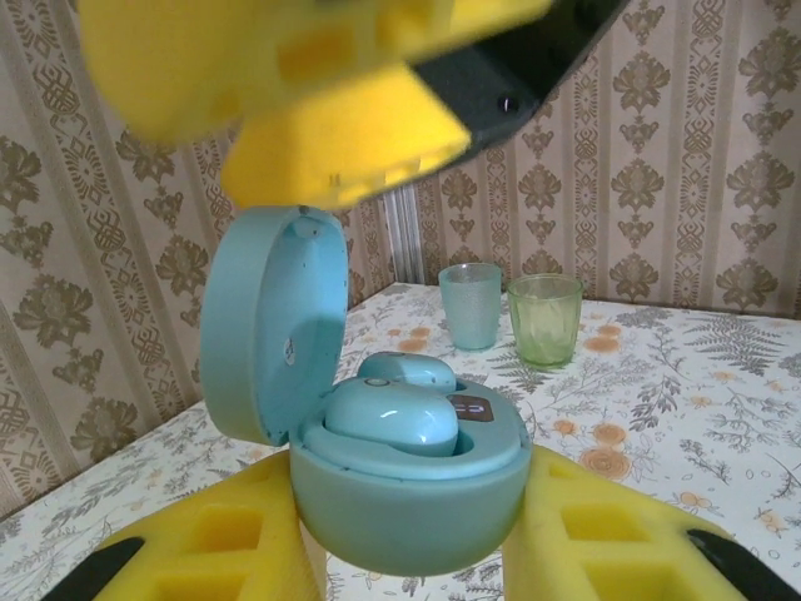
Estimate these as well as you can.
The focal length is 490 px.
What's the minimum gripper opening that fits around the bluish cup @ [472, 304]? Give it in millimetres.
69 millimetres.
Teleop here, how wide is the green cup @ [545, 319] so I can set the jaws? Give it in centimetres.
7.5 centimetres.
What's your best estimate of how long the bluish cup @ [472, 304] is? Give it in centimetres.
11.2 centimetres.
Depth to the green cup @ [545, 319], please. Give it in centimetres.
52.9 centimetres.
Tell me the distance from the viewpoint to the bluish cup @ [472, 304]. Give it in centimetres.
58.9 centimetres.
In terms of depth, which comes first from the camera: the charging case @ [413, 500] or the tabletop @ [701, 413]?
The charging case.
